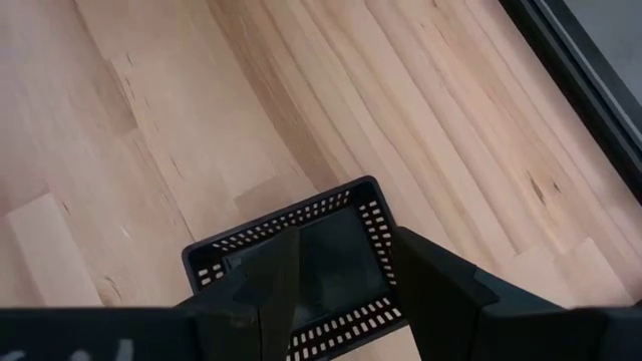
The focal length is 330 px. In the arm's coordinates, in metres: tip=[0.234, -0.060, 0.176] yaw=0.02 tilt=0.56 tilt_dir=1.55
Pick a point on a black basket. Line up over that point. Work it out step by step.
Black basket: at (344, 221)
Going straight down, the gripper lands at: (323, 243)
Error right in the image ≈ 0.019 m
Error up in the image ≈ 0.021 m
Image right, in the arm's axes = (cos(yaw), sin(yaw)) = (cos(0.02), sin(0.02)) = (1.000, 0.020)
Image up, in the arm's axes = (-sin(yaw), cos(yaw)) = (-0.020, 1.000)
Move = error right · image right + error up · image up = 0.019 · (1.000, 0.020) + 0.021 · (-0.020, 1.000) = (0.019, 0.021) m
Target = tip + move = (0.234, -0.060) + (0.019, 0.021) = (0.253, -0.039) m
Length of the move = √(0.019² + 0.021²) = 0.028 m
Lined up before the move (within 0.02 m)? 0.028 ≥ 0.02, so no
